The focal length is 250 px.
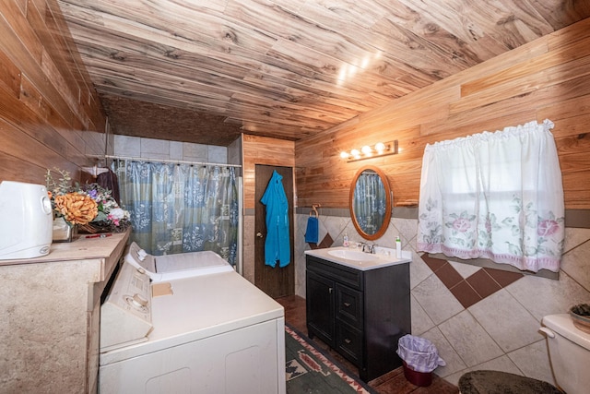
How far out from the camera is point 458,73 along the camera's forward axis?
182cm

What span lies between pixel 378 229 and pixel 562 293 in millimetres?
1251

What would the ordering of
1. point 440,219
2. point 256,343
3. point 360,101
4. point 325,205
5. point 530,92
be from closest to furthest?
point 256,343
point 530,92
point 440,219
point 360,101
point 325,205

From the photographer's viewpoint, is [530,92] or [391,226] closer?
[530,92]

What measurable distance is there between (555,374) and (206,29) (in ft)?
7.99

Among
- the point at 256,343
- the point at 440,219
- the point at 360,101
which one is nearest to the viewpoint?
the point at 256,343

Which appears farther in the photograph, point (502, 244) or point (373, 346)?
point (373, 346)

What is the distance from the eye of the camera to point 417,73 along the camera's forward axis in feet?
5.95

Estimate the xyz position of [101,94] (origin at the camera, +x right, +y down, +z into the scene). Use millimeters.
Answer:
(-1532, -812, 1996)

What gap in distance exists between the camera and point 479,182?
1.70m

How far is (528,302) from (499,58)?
1.52 m

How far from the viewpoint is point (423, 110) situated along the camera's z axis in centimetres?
205

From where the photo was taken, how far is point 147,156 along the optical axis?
3256mm

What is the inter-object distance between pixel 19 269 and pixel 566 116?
2.39 metres

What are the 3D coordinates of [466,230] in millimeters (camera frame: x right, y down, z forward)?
(1187, 230, 1747)

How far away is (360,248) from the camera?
2.52 metres

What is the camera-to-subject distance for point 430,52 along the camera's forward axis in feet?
5.12

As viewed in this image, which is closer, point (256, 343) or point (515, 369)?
point (256, 343)

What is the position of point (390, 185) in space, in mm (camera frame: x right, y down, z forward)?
(879, -110, 2318)

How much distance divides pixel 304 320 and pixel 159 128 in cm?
271

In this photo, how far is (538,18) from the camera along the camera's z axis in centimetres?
131

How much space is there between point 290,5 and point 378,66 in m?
0.78

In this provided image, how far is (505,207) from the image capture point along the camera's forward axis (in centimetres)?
157
